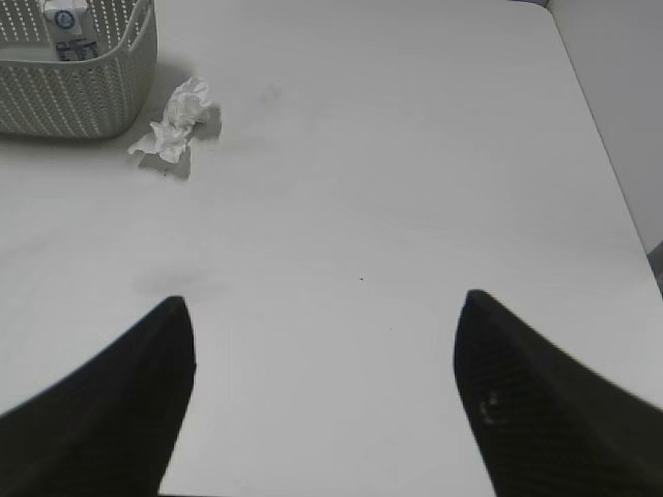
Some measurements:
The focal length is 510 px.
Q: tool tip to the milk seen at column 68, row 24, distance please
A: roughly 16.1 inches
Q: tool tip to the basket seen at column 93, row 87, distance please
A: roughly 13.8 inches
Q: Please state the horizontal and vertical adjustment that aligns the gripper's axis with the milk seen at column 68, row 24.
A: left 8.0 inches and up 2.1 inches
